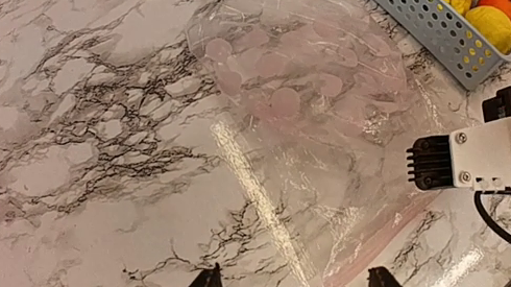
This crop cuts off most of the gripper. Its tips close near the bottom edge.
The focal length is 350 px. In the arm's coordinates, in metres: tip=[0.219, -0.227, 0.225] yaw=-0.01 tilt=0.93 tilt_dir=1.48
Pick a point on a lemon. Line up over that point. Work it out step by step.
Lemon: pixel (489, 21)
Where the gripper would land: (270, 278)
Gap right in the picture ~ 0.253 m
Gap up in the picture ~ 0.259 m
Picture right, in the arm's axes = (cos(yaw), sin(yaw)) = (cos(-0.01), sin(-0.01)) = (1.000, -0.010)
Picture up, in the arm's axes = (-sin(yaw), cos(yaw)) = (0.010, 1.000)
Move = gap right * picture right + gap up * picture up = 0.253 * (1.000, -0.010) + 0.259 * (0.010, 1.000) = (0.256, 0.256) m
Target = tip + move = (0.219, -0.227) + (0.256, 0.256) = (0.475, 0.029) m
Length of the move = sqrt(0.256**2 + 0.256**2) = 0.362 m
Lined up to begin with (within 0.02 m)? 0.362 >= 0.02, so no
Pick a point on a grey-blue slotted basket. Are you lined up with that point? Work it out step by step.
Grey-blue slotted basket: pixel (411, 1)
Where the gripper would land: (270, 278)
Gap right in the picture ~ 0.162 m
Gap up in the picture ~ 0.293 m
Picture right, in the arm's axes = (cos(yaw), sin(yaw)) = (cos(-0.01), sin(-0.01)) = (1.000, -0.010)
Picture up, in the arm's axes = (-sin(yaw), cos(yaw)) = (0.010, 1.000)
Move = gap right * picture right + gap up * picture up = 0.162 * (1.000, -0.010) + 0.293 * (0.010, 1.000) = (0.165, 0.291) m
Target = tip + move = (0.219, -0.227) + (0.165, 0.291) = (0.384, 0.064) m
Length of the move = sqrt(0.165**2 + 0.291**2) = 0.335 m
Lined up (within 0.02 m)? 0.335 >= 0.02, so no
